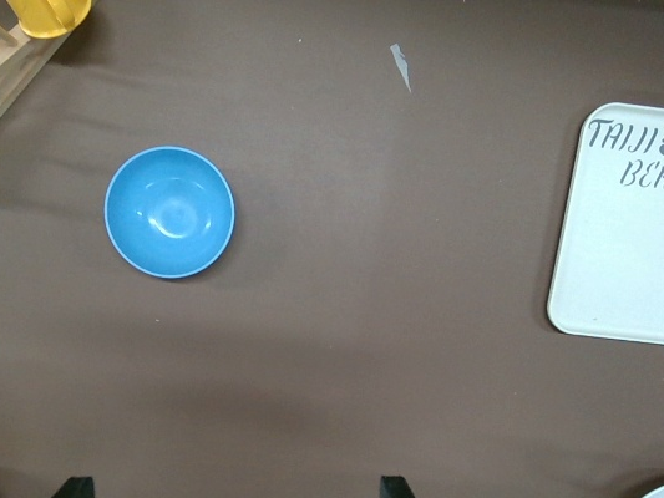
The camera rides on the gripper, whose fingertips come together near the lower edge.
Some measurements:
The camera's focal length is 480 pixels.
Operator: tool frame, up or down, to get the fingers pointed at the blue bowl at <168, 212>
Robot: up
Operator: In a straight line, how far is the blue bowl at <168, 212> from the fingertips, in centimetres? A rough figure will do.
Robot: 42 centimetres
